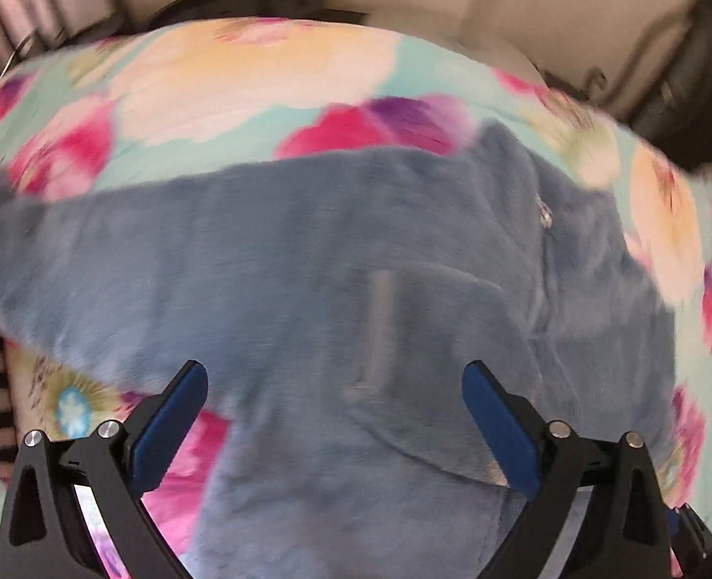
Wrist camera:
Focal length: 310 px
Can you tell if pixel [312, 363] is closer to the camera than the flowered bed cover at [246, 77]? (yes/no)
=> yes
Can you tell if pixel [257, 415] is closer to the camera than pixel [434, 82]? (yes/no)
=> yes
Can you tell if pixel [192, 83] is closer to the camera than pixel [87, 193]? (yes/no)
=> no
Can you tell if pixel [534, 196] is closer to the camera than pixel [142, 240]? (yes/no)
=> no
